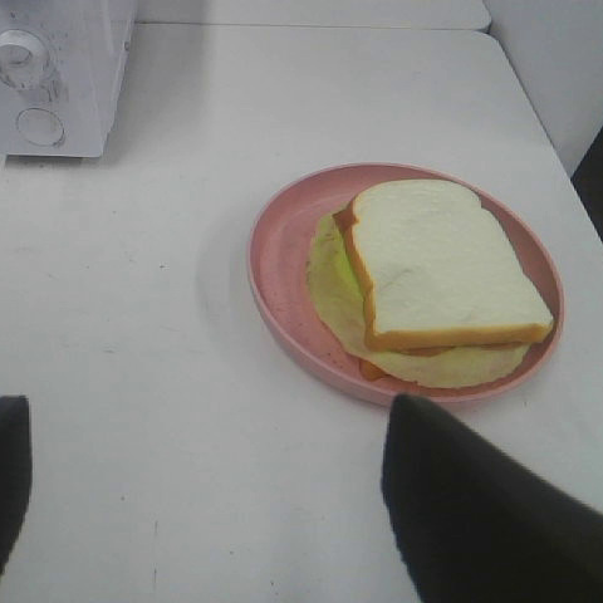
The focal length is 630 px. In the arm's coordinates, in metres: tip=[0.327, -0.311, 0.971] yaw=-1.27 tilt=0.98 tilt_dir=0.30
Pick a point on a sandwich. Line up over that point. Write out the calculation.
Sandwich: pixel (420, 288)
Where the gripper would land: below the image
Offset right in the image ≈ 0.136 m
Offset up in the image ≈ 0.173 m
Image right, in the arm's axes = (cos(yaw), sin(yaw)) = (cos(-1.27), sin(-1.27)) = (0.296, -0.955)
Image up, in the arm's axes = (-sin(yaw), cos(yaw)) = (0.955, 0.296)
Move = offset right × image right + offset up × image up = 0.136 × (0.296, -0.955) + 0.173 × (0.955, 0.296) = (0.205, -0.079) m
Goal = tip + move = (0.327, -0.311) + (0.205, -0.079) = (0.532, -0.390) m
Distance to move = √(0.205² + (-0.079)²) = 0.220 m
Already lined up (within 0.02 m)? 0.220 ≥ 0.02, so no
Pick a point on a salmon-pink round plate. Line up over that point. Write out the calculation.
Salmon-pink round plate: pixel (283, 231)
Where the gripper would land: below the image
Offset right in the image ≈ 0.065 m
Offset up in the image ≈ 0.256 m
Image right, in the arm's axes = (cos(yaw), sin(yaw)) = (cos(-1.27), sin(-1.27)) = (0.296, -0.955)
Image up, in the arm's axes = (-sin(yaw), cos(yaw)) = (0.955, 0.296)
Move = offset right × image right + offset up × image up = 0.065 × (0.296, -0.955) + 0.256 × (0.955, 0.296) = (0.264, 0.014) m
Goal = tip + move = (0.327, -0.311) + (0.264, 0.014) = (0.591, -0.297) m
Distance to move = √(0.264² + 0.014²) = 0.264 m
Already lined up (within 0.02 m)? 0.264 ≥ 0.02, so no
